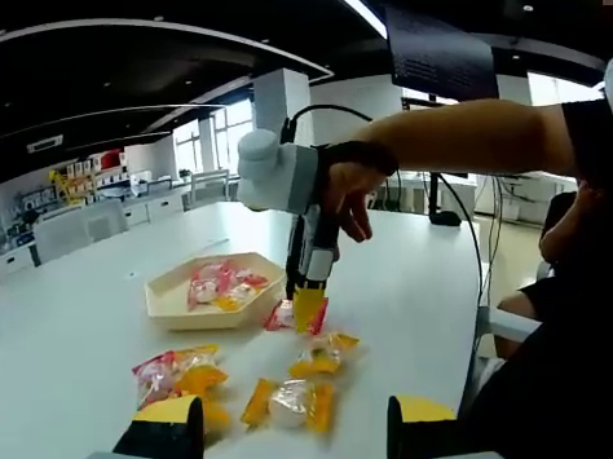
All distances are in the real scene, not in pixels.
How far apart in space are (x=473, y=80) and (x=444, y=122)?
94.3 centimetres

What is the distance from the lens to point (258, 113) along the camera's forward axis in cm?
426.4

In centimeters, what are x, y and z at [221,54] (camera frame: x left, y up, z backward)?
(116.1, 256.9, -322.5)

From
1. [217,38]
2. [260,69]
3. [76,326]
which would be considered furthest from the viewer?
[260,69]

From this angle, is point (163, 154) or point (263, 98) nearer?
point (263, 98)

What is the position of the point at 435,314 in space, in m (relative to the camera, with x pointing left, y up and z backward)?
(-0.160, -0.100, -0.298)

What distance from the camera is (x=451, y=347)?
0.237m

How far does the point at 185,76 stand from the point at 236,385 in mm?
4777

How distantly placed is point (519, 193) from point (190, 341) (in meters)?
4.591

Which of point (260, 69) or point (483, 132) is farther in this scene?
point (260, 69)

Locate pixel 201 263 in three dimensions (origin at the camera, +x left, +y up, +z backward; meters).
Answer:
(0.184, -0.056, -0.451)

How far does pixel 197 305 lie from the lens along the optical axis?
342 mm

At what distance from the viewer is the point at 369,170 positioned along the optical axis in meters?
0.252

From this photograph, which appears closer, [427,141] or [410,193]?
[427,141]

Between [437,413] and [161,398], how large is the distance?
0.213m

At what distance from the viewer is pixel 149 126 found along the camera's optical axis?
543.6 centimetres

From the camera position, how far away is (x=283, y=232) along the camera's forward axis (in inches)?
27.92

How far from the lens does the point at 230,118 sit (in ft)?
17.722

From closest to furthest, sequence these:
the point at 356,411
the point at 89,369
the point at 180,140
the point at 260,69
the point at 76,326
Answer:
the point at 356,411 < the point at 89,369 < the point at 76,326 < the point at 260,69 < the point at 180,140

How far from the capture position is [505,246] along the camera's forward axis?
7.924 ft

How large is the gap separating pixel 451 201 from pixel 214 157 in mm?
4900

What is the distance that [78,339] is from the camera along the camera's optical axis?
0.265 meters

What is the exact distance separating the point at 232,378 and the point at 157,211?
8.174 ft
